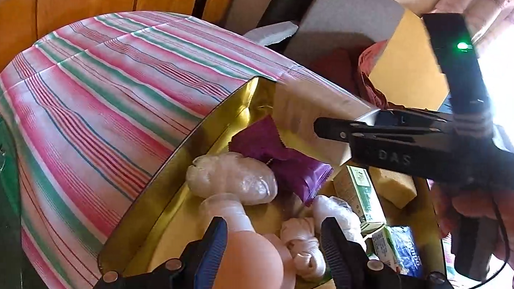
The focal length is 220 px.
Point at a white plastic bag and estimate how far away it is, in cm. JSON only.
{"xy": [225, 172], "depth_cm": 16.9}
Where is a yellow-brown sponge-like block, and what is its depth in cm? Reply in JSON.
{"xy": [392, 186], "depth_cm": 25.6}
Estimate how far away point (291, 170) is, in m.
0.20
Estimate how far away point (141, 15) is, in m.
0.41
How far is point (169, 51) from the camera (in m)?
0.33
